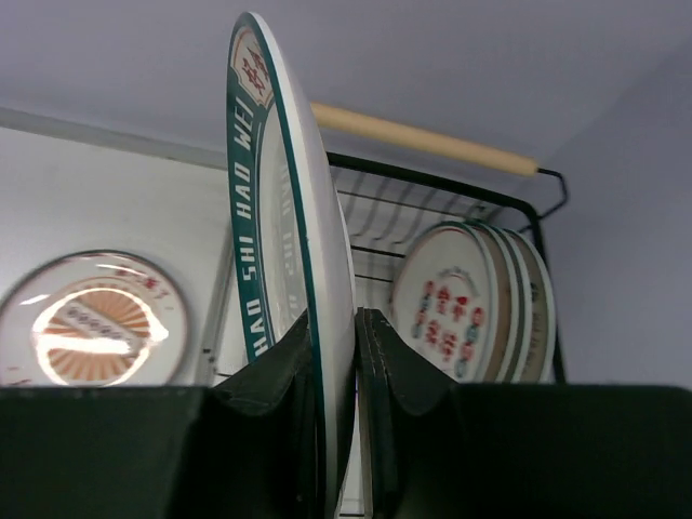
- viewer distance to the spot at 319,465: 0.088 m
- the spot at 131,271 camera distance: 0.445 m
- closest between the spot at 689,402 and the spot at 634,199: the spot at 689,402
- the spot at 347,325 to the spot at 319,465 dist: 0.032 m
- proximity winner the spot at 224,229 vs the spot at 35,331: the spot at 35,331
